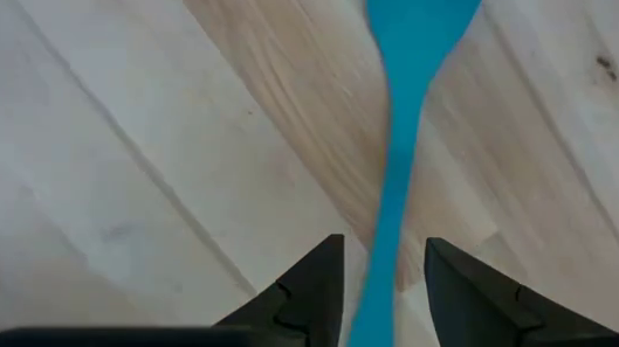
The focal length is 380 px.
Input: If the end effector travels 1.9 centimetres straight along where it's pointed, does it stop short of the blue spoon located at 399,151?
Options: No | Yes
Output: Yes
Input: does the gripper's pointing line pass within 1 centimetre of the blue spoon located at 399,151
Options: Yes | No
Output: No
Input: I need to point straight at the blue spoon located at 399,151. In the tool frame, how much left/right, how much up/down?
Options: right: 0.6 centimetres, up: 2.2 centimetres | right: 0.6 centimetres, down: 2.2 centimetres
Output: right: 0.6 centimetres, up: 2.2 centimetres
